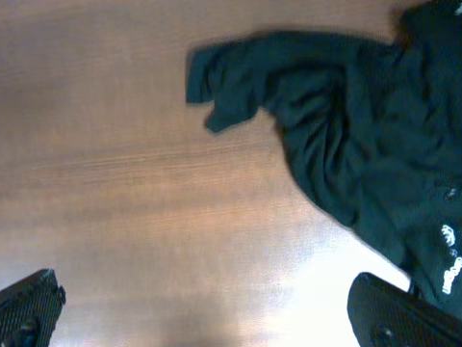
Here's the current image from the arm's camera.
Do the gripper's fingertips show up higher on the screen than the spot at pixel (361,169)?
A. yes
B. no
B
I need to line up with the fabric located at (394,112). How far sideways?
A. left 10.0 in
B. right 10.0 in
B
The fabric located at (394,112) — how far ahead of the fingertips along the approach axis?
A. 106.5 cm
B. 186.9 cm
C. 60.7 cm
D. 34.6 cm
D
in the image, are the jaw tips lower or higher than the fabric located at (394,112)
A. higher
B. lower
B
